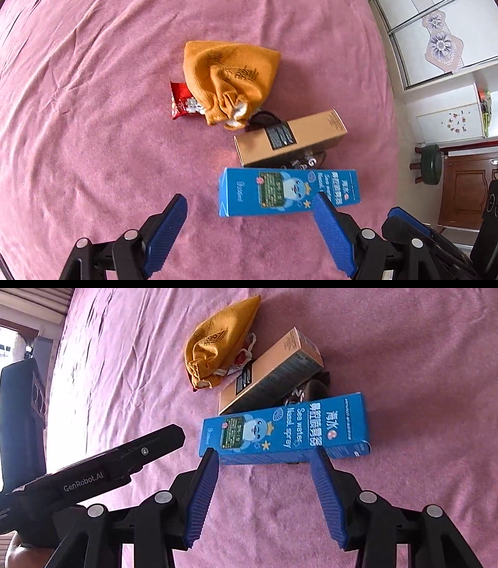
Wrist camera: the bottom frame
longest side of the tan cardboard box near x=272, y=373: 115 millimetres
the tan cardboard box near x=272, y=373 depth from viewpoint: 222 millimetres
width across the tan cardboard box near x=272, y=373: 50 millimetres
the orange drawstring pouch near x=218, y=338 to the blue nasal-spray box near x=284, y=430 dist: 145 millimetres
